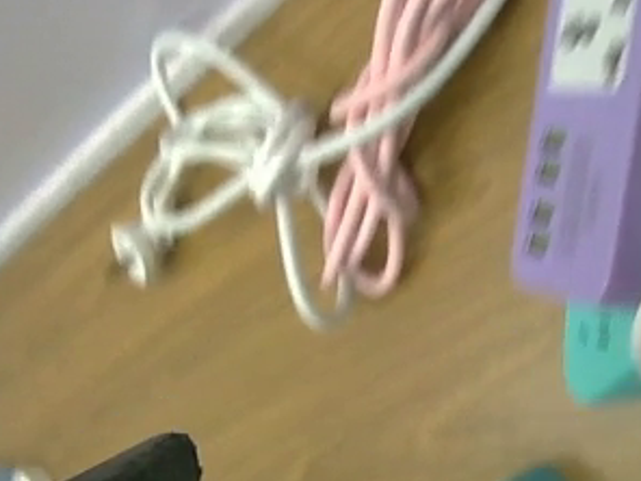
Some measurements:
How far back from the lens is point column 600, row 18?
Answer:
242 mm
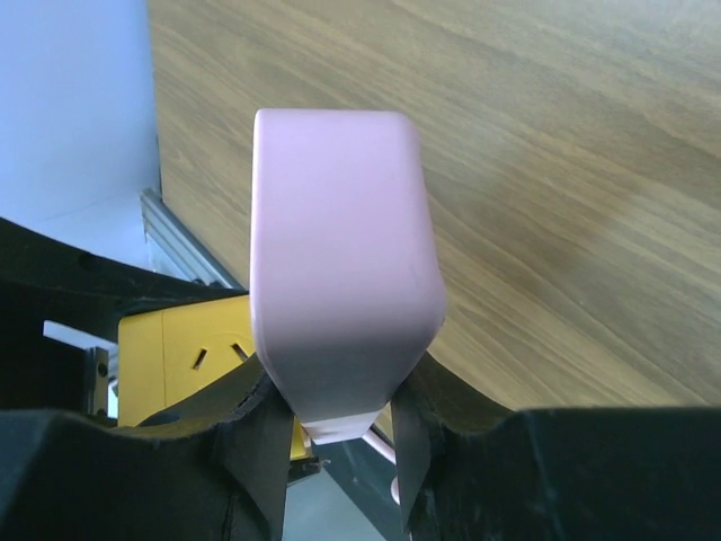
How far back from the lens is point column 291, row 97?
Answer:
307 mm
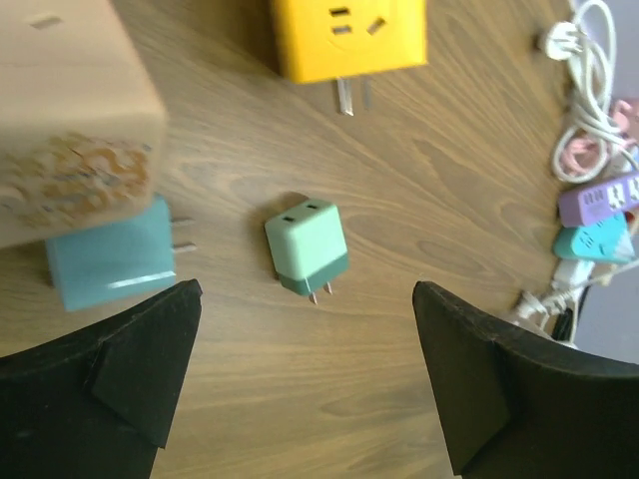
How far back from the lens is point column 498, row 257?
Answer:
464 mm
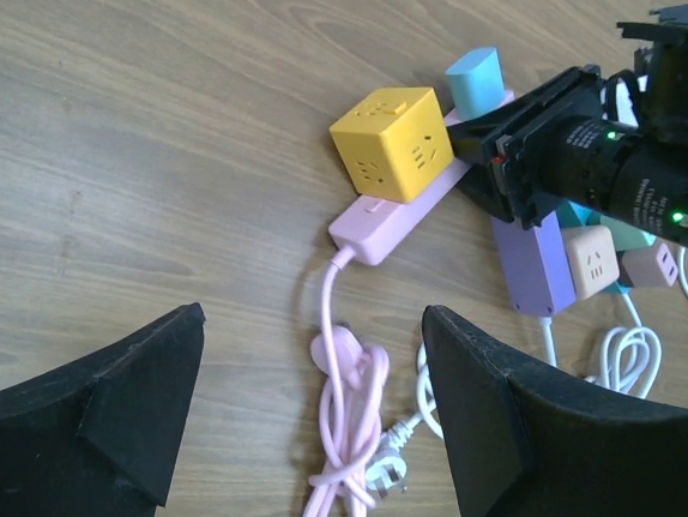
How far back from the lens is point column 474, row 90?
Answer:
365 mm
